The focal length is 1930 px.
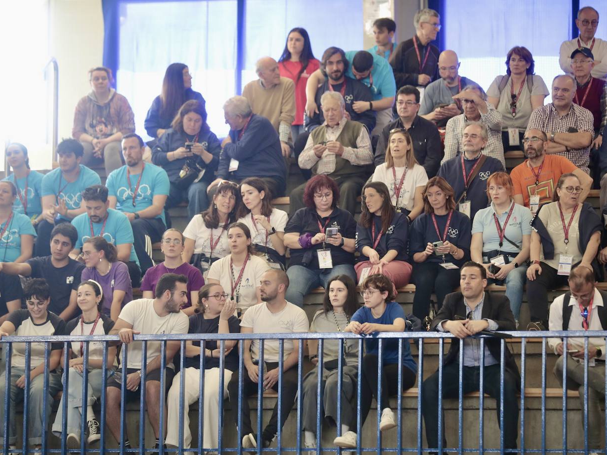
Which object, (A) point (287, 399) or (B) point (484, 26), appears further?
(B) point (484, 26)

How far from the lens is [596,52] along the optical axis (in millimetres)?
19482

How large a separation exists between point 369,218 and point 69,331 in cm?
251

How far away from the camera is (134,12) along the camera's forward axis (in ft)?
83.5

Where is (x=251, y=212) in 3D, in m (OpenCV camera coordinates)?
(-0.42, -0.12, 15.56)

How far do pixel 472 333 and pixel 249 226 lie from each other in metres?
4.82

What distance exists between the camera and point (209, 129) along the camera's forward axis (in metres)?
18.1

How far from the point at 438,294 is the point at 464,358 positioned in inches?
77.4

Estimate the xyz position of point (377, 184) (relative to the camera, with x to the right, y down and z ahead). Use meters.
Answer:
(0.57, -0.33, 14.75)

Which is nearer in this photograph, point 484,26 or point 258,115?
point 258,115

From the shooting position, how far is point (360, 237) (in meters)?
14.6

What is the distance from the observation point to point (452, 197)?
48.2 ft

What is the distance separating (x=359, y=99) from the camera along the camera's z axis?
18.3 meters

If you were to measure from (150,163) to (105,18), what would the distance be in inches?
326

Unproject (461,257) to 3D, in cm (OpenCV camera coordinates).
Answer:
(117, 22, 1423)

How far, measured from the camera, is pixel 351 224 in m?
15.0

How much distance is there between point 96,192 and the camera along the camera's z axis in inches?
624

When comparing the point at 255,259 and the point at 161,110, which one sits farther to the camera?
the point at 161,110

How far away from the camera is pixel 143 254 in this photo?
1610cm

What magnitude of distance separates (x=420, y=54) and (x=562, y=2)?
4253 mm

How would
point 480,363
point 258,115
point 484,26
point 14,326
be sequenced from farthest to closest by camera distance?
point 484,26
point 258,115
point 14,326
point 480,363

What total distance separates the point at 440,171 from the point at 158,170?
2.60m

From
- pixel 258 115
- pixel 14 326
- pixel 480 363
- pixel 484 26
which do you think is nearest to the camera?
pixel 480 363
